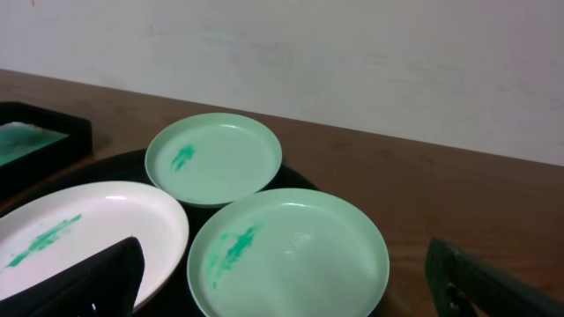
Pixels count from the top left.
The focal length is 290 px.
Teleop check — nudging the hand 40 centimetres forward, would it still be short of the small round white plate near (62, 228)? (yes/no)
No.
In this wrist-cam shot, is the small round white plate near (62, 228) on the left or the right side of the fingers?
Left.
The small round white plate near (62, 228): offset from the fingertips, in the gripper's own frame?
22.6 centimetres to the left, 11.8 centimetres down, 16.3 centimetres forward.
